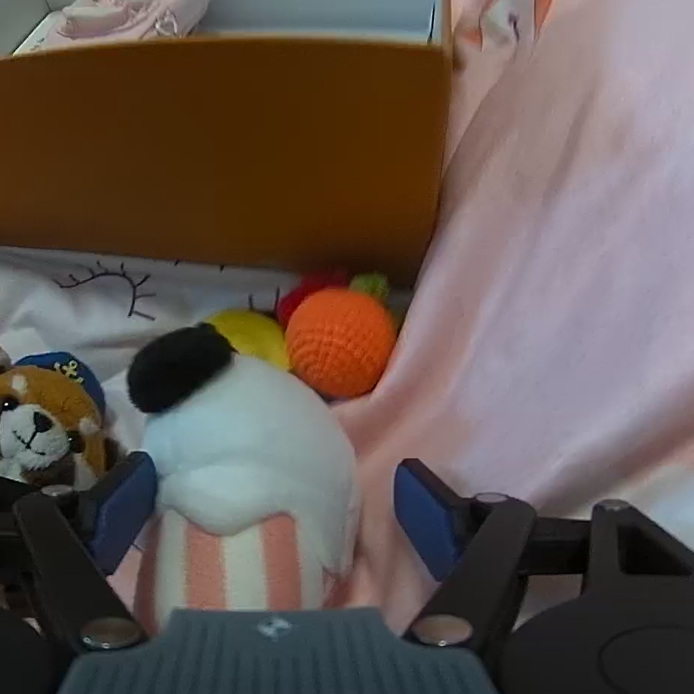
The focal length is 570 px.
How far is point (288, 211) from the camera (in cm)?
22.0
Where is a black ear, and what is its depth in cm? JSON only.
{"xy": [188, 345], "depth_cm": 15.5}
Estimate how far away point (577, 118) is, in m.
0.166
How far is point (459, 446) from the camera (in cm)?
17.2
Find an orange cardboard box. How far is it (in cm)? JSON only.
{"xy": [285, 138], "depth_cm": 18.6}
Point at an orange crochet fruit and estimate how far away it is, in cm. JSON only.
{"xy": [339, 335], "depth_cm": 20.9}
